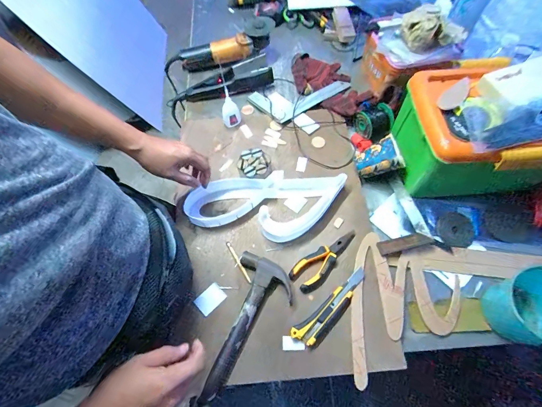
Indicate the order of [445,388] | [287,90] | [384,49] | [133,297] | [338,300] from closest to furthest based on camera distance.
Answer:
[133,297] < [338,300] < [445,388] < [384,49] < [287,90]

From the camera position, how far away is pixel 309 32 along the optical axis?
0.932 metres

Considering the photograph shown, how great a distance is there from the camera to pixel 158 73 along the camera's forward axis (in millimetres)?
1951

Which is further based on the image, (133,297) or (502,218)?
(502,218)

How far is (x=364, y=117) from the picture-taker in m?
0.710

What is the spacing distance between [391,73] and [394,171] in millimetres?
285

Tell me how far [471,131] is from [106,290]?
1.997 ft

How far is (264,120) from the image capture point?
75.4 cm

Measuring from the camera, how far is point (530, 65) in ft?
1.762

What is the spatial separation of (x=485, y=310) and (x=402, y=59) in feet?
1.902

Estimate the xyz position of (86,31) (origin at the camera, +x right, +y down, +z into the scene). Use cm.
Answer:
(-114.2, -106.3, 179.2)

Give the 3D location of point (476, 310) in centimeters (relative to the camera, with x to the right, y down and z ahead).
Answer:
(39.1, 20.2, 55.0)

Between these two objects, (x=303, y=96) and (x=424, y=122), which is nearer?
(x=424, y=122)

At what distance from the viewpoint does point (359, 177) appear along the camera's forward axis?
66.4 centimetres

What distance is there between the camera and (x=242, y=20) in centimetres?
95.6

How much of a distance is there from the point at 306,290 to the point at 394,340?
0.176 metres

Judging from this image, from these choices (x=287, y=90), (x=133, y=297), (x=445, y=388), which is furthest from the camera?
(x=287, y=90)

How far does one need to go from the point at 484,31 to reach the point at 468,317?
826mm

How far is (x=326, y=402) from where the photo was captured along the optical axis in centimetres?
64.8

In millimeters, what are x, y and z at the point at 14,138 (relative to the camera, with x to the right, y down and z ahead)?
(-236, -60, 266)

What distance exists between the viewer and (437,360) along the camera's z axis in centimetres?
62.3

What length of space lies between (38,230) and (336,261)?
0.471 meters

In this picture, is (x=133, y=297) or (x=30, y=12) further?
(x=30, y=12)
